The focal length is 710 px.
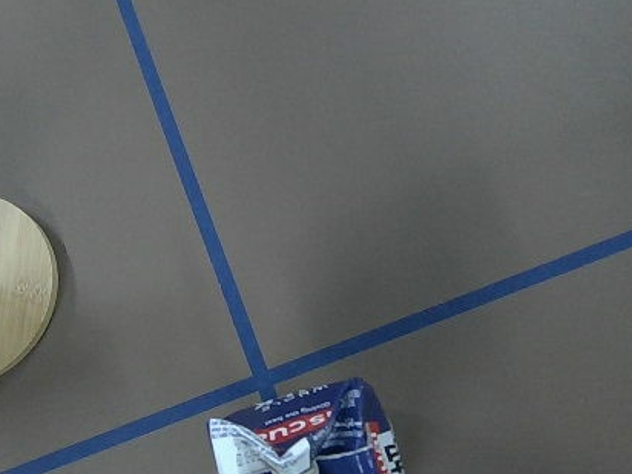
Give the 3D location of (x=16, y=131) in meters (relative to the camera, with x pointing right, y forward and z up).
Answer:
(-0.204, 0.481, 0.072)

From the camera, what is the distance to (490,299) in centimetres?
43.6

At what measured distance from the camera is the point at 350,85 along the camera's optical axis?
1.576 feet

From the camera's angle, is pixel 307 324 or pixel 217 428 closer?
pixel 217 428

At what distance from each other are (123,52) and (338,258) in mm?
209

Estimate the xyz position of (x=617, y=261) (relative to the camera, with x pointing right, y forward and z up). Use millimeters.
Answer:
(180, 440, -15)

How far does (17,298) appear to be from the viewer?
434mm

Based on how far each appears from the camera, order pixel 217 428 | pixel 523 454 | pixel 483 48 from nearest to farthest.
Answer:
1. pixel 217 428
2. pixel 523 454
3. pixel 483 48

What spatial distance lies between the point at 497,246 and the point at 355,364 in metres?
0.114

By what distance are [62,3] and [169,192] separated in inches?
6.56

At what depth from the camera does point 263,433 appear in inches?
10.38

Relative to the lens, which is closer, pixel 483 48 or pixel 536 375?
pixel 536 375

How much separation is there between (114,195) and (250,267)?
0.341 feet

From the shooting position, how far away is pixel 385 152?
466 millimetres

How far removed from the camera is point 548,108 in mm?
470

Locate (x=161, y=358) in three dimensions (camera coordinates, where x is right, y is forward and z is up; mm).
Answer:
(-95, 432, -75)

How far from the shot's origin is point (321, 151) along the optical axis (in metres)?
0.468

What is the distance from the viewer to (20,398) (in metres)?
0.428

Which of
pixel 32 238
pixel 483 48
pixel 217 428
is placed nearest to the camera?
pixel 217 428

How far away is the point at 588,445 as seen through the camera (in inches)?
16.10

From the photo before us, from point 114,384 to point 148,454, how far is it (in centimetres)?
4.8

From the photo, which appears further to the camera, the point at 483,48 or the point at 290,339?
the point at 483,48

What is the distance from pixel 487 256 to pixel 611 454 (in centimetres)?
13.3
